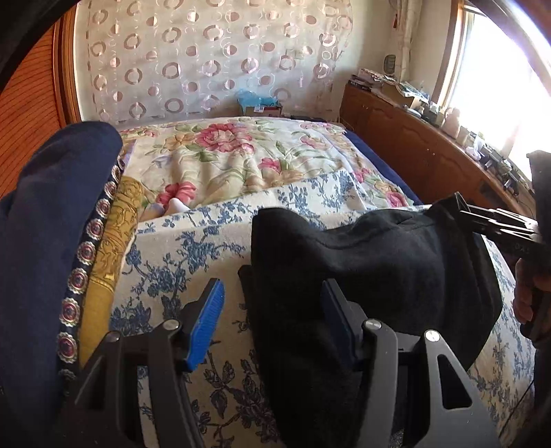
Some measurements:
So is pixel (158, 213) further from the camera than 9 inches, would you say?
yep
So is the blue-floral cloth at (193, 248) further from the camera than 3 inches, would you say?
yep
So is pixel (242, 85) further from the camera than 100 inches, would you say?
nope
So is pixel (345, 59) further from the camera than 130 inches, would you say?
nope
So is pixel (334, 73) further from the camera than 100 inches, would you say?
nope
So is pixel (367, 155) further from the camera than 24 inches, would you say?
yep
